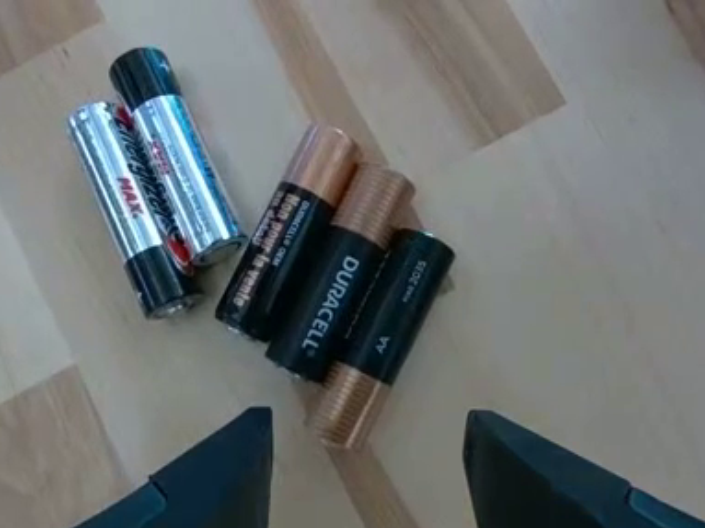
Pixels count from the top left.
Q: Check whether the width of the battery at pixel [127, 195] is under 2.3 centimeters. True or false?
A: true
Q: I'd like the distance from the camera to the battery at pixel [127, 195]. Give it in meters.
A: 0.129 meters
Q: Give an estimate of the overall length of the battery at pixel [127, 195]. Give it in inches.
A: 2.0 inches
